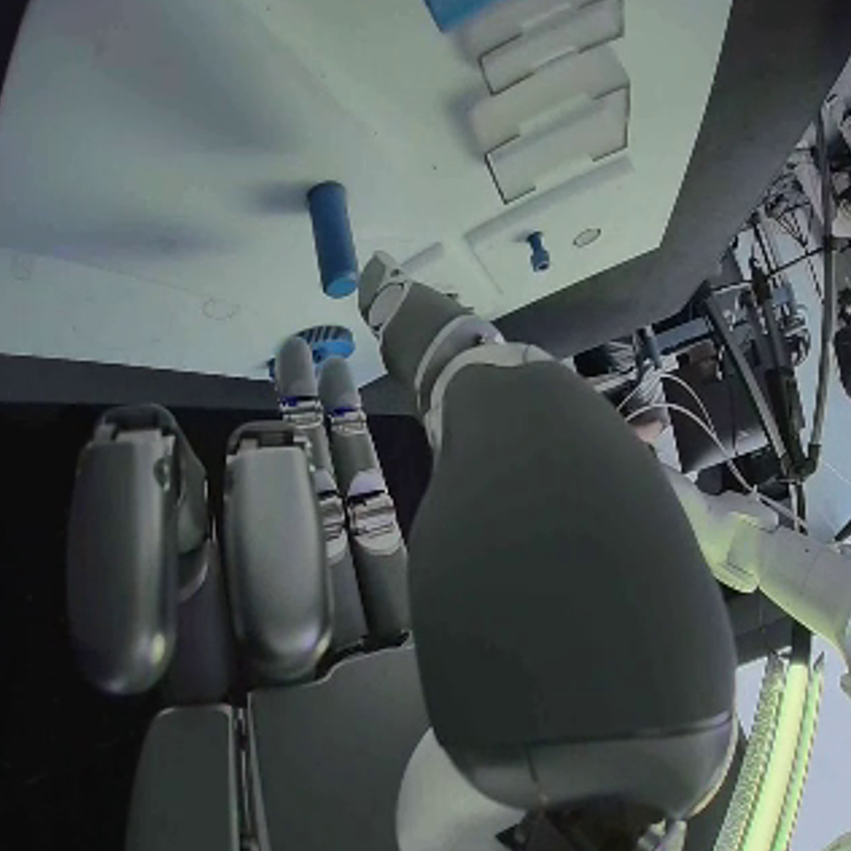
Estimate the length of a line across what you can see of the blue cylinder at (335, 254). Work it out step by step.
Real size ~ 4.1 cm
Edge pixels: (324, 184), (342, 293)
Apparent size = sqrt((342 - 324)**2 + (293 - 184)**2) = 110 px
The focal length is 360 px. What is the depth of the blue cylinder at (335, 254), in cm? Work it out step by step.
Depth = focal length * real size / apparent size = 360 * 4.1 / 110 = 13.4 cm
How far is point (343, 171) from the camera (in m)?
0.14
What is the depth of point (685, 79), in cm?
12.4
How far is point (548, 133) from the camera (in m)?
0.13
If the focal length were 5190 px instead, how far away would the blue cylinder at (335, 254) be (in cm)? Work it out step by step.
Depth = focal length * real size / apparent size = 5190 * 4.1 / 110 = 193.4 cm
